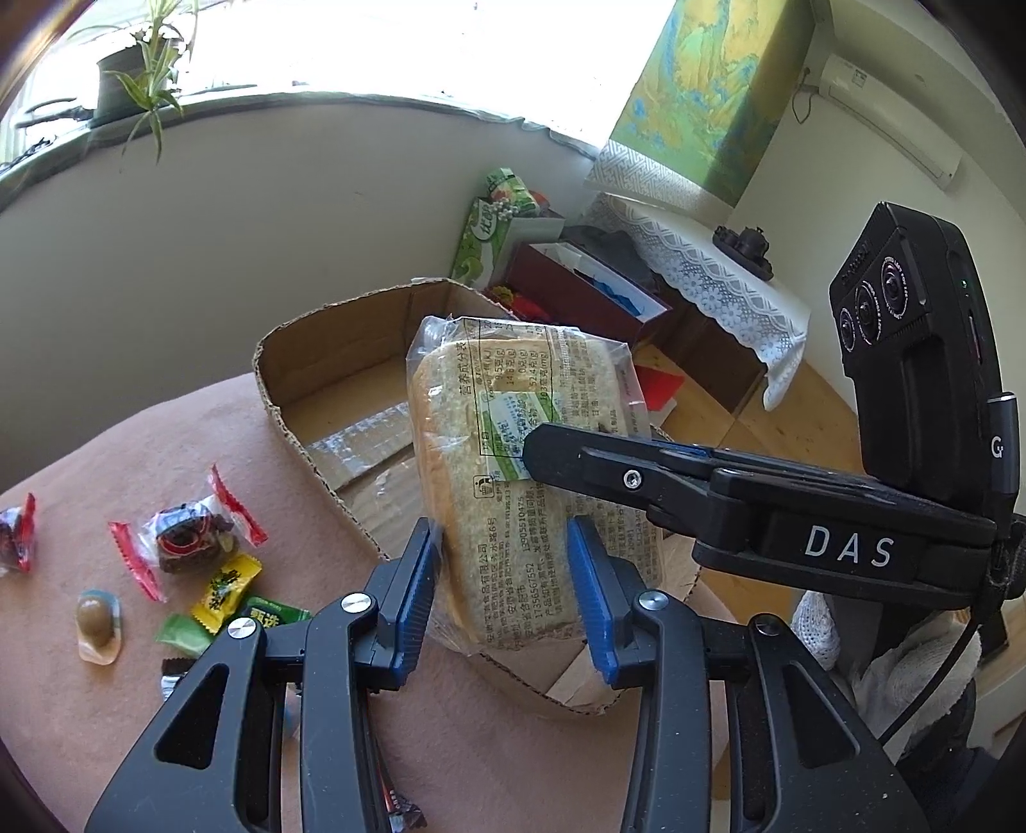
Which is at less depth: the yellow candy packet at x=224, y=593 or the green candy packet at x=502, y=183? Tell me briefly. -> The yellow candy packet, by the look of it.
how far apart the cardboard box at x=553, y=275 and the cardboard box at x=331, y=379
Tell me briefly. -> I get 58.6cm.
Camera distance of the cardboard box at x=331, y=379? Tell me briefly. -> It's roughly 26.3cm from the lens.
